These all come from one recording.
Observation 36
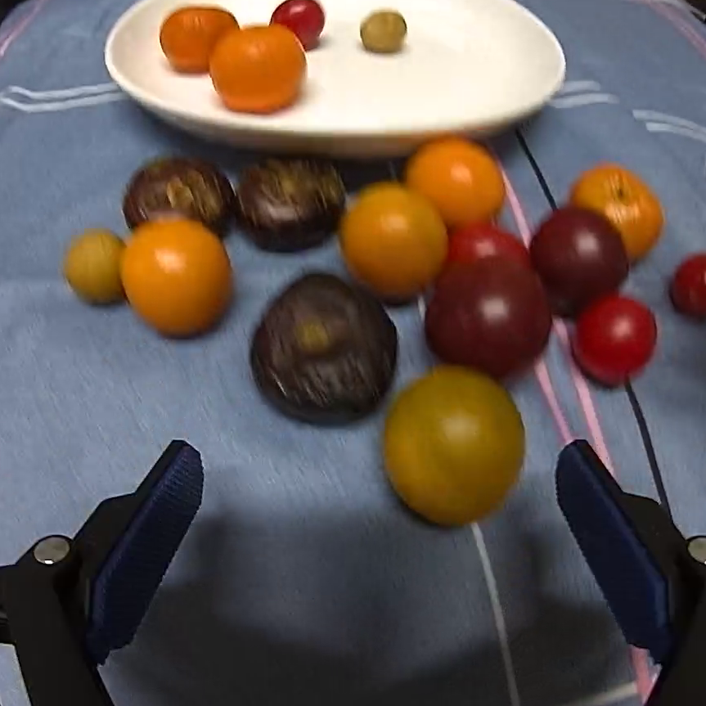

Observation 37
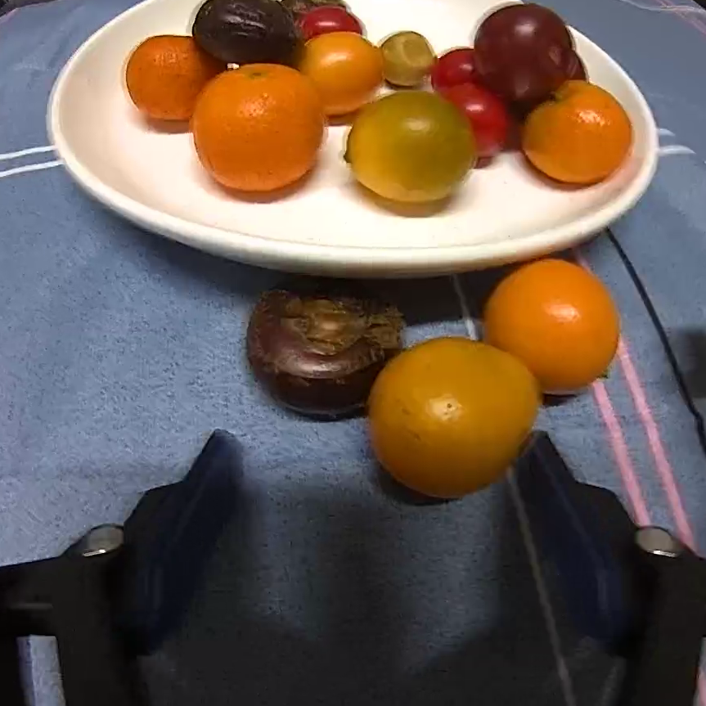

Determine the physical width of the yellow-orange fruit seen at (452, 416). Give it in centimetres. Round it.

4 cm.

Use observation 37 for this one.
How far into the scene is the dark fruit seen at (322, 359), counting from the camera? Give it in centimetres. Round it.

12 cm.

